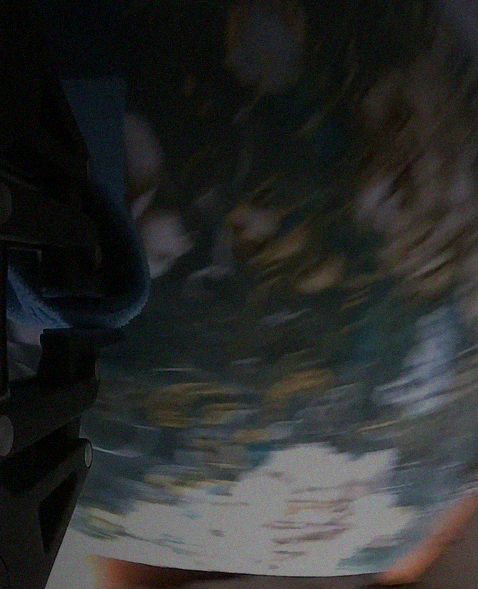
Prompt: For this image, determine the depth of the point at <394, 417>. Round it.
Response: approximately 38 centimeters

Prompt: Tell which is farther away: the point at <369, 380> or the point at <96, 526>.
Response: the point at <369, 380>

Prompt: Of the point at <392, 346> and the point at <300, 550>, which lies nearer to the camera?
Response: the point at <392, 346>

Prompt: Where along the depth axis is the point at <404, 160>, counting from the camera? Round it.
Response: approximately 30 centimeters

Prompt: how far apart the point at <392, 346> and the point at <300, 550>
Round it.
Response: approximately 27 centimeters

